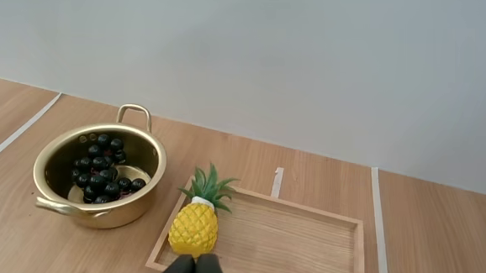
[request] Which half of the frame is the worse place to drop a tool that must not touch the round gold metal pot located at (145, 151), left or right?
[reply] left
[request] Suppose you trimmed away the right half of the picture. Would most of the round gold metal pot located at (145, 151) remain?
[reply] yes
